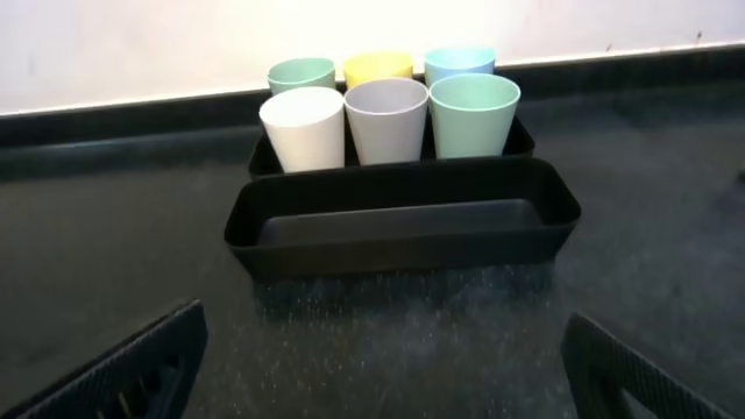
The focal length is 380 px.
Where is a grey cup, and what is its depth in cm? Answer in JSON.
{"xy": [388, 116], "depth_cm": 30.1}
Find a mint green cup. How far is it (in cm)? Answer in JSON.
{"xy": [474, 111], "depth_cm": 28.9}
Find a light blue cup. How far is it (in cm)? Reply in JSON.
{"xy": [458, 58], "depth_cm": 40.6}
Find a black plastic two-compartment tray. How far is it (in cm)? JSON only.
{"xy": [401, 238], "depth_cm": 25.8}
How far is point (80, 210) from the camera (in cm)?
39.3
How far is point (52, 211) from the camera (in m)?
0.396
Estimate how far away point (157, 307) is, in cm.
28.7
